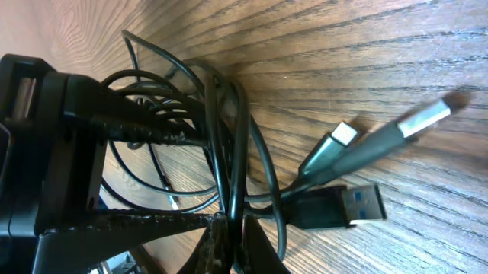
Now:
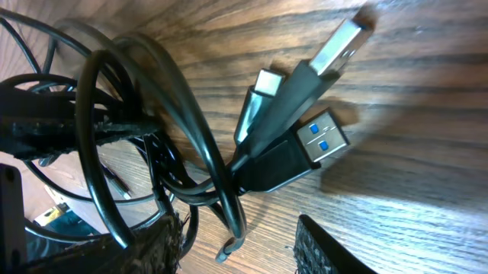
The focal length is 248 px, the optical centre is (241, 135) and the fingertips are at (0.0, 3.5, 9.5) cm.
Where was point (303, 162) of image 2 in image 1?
[340, 220]
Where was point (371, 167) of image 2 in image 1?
[396, 248]
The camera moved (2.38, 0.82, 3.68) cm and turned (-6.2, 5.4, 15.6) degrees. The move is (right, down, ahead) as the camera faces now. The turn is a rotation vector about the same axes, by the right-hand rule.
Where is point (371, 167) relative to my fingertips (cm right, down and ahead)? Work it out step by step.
Match in image 1: (396, 248)
Lens distortion: small
Corrected for the turn = (396, 248) rotated by (6.2, -5.4, -15.6) degrees = (380, 174)
Shift in x = 380 - 371 = 9 px, too small to triangulate
Depth by eye ≈ 8.1 cm
Right of the camera = (x - centre x) · depth / focal length = (371 - 241) · 8.1 / 248 = 4.2 cm
Down from the camera = (y - centre y) · depth / focal length = (167 - 135) · 8.1 / 248 = 1.0 cm
From the fingertips = (right, down, depth) - fingertips = (4.2, 1.0, 8.1) - (0.0, 3.5, 9.5) = (4.2, -2.5, -1.4) cm
Between the fingers? no
